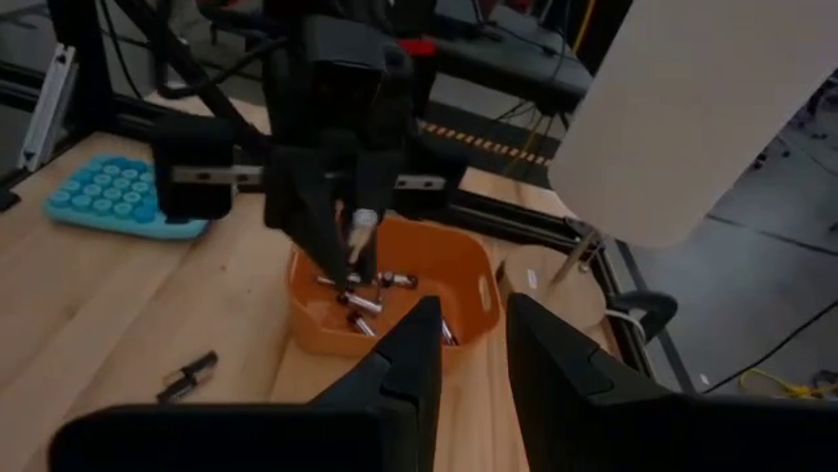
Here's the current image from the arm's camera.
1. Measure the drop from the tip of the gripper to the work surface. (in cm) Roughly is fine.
approximately 29 centimeters
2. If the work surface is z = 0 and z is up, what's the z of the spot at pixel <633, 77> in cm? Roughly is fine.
approximately 29 centimeters
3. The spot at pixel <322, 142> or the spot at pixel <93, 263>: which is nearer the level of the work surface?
the spot at pixel <93, 263>
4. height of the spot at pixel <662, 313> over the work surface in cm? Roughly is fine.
approximately 2 centimeters
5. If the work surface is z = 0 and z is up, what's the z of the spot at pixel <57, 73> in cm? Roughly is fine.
approximately 8 centimeters
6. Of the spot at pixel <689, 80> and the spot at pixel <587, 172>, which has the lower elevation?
the spot at pixel <587, 172>
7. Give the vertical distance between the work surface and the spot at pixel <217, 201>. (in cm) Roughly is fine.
approximately 19 centimeters
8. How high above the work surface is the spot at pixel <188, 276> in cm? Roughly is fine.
approximately 0 centimeters
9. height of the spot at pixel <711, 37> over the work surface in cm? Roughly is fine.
approximately 34 centimeters
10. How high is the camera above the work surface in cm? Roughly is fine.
approximately 37 centimeters
